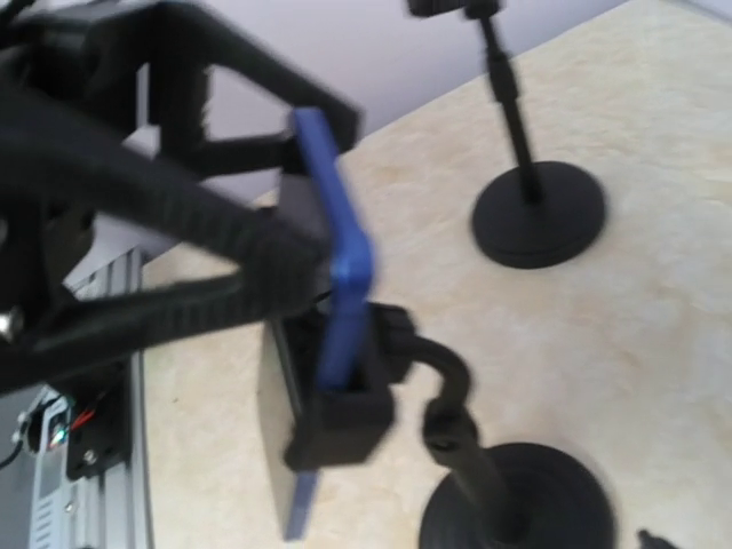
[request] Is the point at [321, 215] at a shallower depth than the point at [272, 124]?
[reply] Yes
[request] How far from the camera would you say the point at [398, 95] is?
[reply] About 69.1 centimetres.
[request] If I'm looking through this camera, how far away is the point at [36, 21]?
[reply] Around 14.1 centimetres.
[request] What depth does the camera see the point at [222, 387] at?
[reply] 48.6 centimetres, roughly.
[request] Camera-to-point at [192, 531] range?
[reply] 39.8 centimetres.
